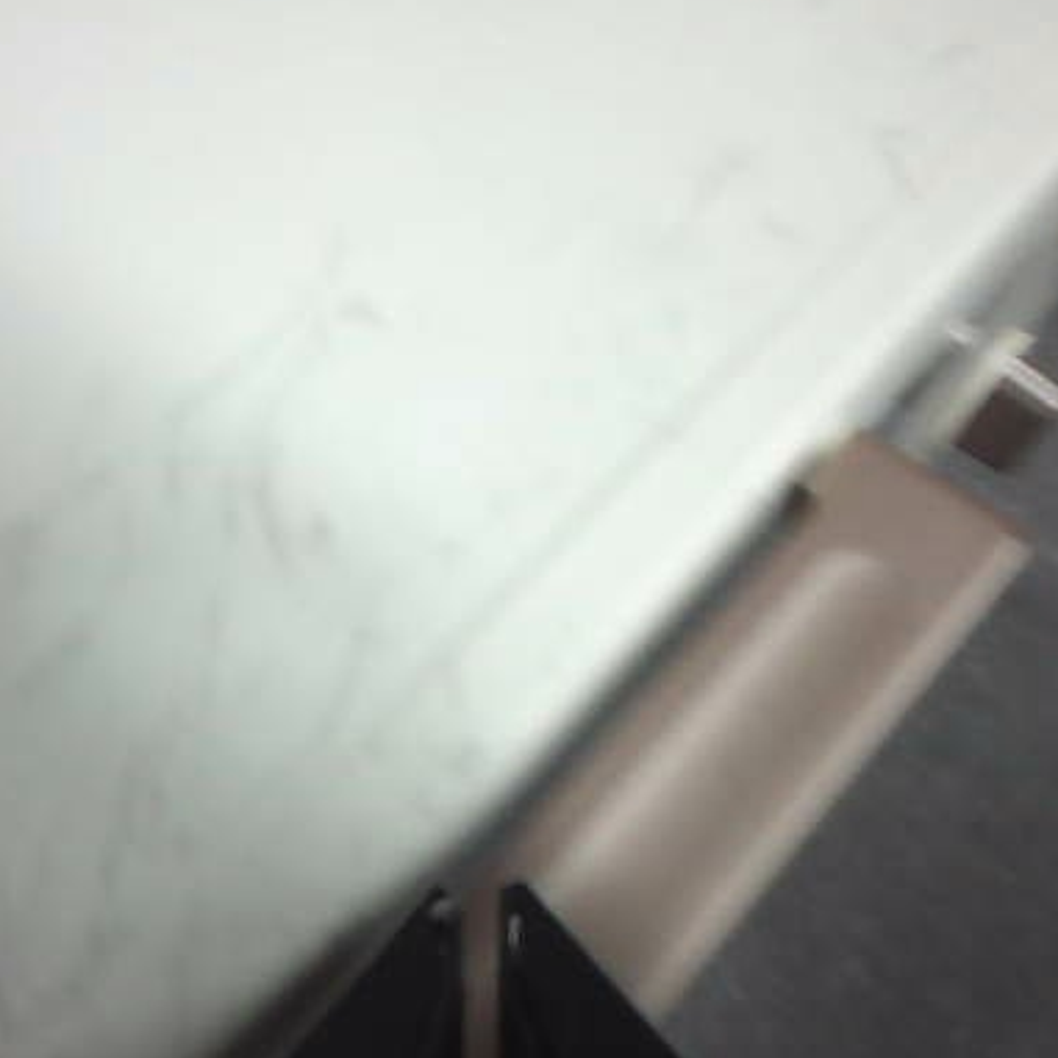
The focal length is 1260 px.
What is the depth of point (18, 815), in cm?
12.2
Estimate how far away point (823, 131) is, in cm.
16.6
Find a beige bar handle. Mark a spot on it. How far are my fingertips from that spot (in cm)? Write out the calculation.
Where the fingertips would meet: pixel (492, 926), depth ~ 12.3 cm
Beige bar handle: pixel (698, 787), depth ~ 14.0 cm
Forward = object depth - fingertip depth = 14.0 - 12.3 = 1.7 cm
Right of the fingertips ~ 2.3 cm
Down from the fingertips ~ -1.1 cm
Straight-line distance = sqrt(forward**2 + right**2 + down**2) = sqrt(1.7**2 + 2.3**2 + (-1.1)**2) = 3.1 cm
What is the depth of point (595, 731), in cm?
14.0
